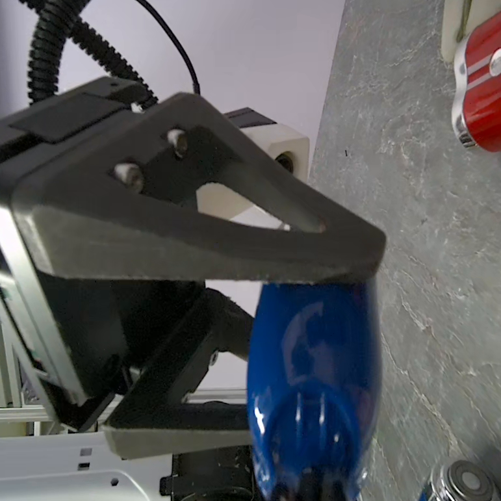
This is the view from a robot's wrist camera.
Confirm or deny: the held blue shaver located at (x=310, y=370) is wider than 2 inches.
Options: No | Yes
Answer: No
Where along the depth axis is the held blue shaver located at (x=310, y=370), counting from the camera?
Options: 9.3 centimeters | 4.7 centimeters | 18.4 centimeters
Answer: 9.3 centimeters
